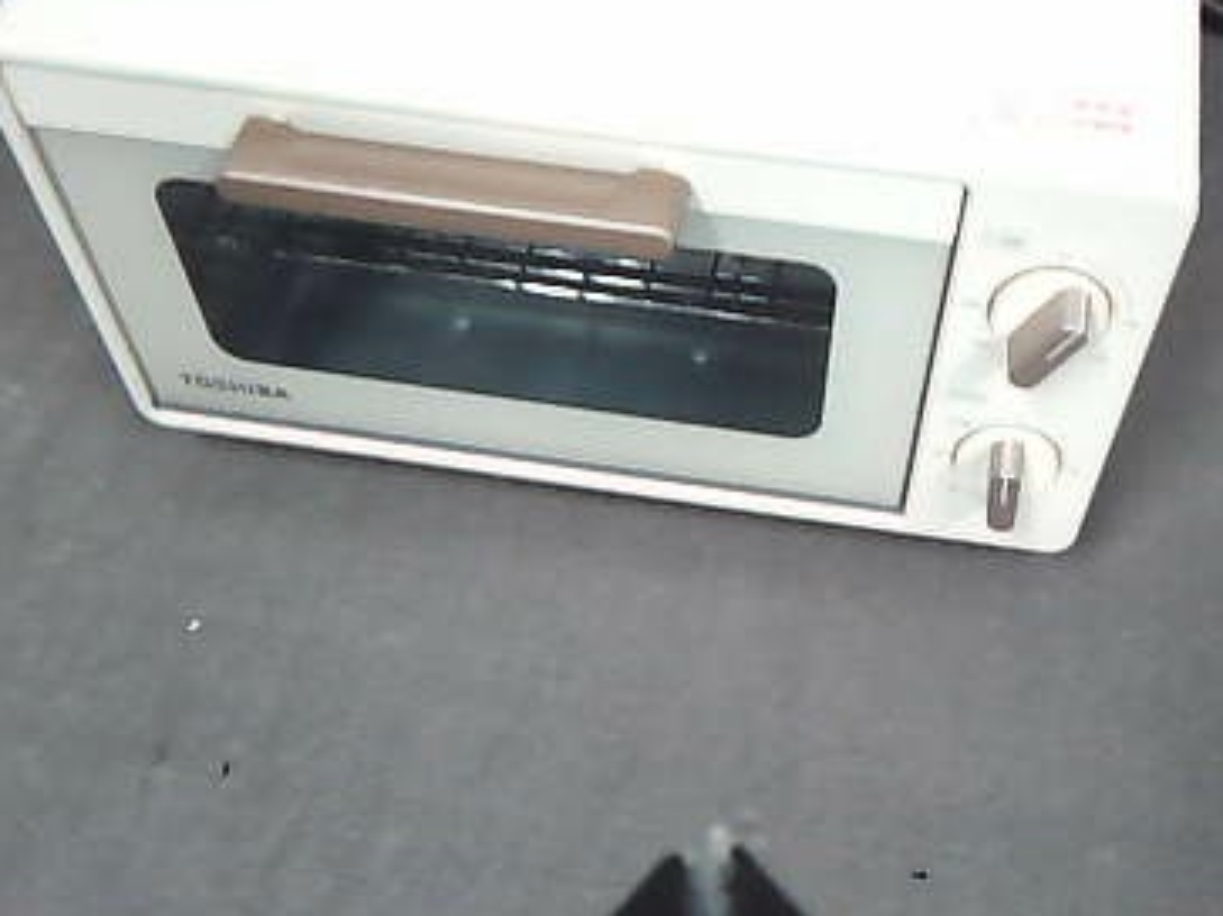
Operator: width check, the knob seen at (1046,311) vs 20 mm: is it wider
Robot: Yep.
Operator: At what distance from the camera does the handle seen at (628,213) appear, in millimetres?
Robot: Its depth is about 432 mm.
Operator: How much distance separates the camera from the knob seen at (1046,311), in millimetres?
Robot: It's roughly 456 mm from the lens.
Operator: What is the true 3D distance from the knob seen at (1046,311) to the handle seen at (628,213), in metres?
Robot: My estimate is 0.128 m.
